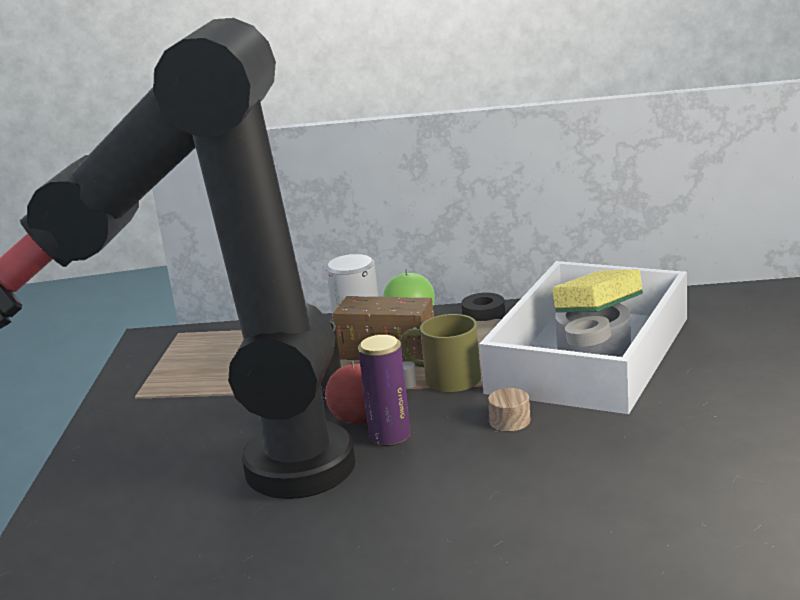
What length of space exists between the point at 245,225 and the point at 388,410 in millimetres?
318

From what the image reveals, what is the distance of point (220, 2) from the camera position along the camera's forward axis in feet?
12.95

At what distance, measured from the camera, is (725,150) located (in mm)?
2080

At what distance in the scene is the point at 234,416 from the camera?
157.9 centimetres

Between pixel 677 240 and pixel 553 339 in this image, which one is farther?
pixel 677 240

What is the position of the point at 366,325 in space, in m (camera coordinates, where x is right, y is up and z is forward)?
(-0.048, -0.037, 1.666)

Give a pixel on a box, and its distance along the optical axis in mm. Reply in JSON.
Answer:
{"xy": [379, 320], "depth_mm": 1657}

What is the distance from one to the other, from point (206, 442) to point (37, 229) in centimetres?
34.7

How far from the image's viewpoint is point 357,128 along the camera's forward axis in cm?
209.1

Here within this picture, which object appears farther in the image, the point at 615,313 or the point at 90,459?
the point at 615,313

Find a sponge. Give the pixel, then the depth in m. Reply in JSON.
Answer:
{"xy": [597, 290], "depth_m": 1.587}

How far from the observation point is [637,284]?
5.424 ft

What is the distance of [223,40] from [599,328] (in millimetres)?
645

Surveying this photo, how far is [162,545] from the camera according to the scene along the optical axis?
131.1 centimetres

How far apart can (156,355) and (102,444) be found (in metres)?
0.27

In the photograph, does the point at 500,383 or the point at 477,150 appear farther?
the point at 477,150

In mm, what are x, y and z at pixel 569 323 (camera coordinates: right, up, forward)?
(231, -32, 1584)

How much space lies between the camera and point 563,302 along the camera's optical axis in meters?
1.62

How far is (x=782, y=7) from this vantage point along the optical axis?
415.2 centimetres
